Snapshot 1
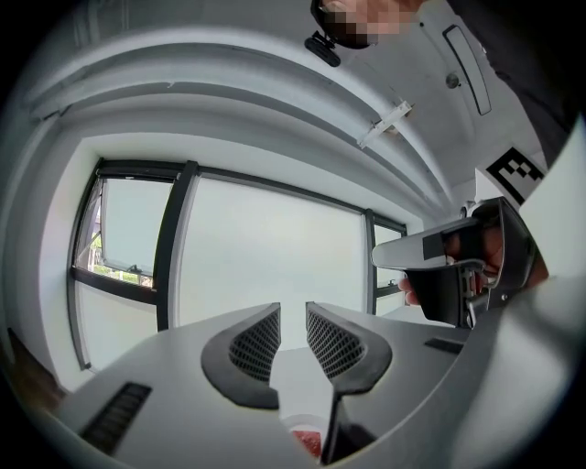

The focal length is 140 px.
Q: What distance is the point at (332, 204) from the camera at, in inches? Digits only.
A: 48
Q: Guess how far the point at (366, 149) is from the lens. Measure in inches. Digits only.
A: 35
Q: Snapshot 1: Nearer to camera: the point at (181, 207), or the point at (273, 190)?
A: point at (181, 207)
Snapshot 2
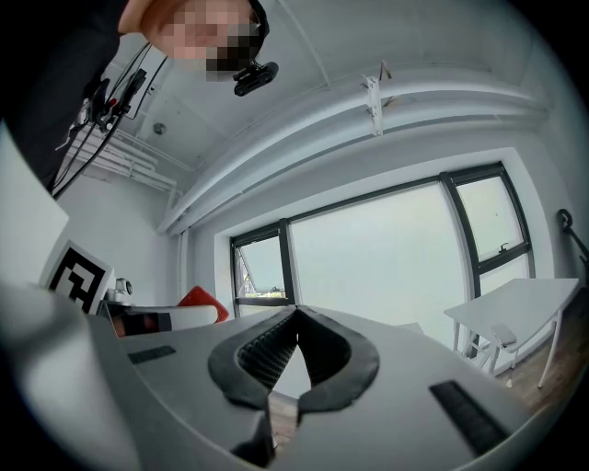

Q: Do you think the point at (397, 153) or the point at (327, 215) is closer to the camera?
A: point at (397, 153)
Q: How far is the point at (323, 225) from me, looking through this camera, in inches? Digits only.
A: 54
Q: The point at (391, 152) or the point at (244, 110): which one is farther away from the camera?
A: point at (244, 110)
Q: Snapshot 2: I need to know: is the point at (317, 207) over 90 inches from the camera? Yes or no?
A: No.
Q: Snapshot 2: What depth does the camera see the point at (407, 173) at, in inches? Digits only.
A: 34
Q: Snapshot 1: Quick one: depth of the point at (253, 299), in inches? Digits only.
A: 34
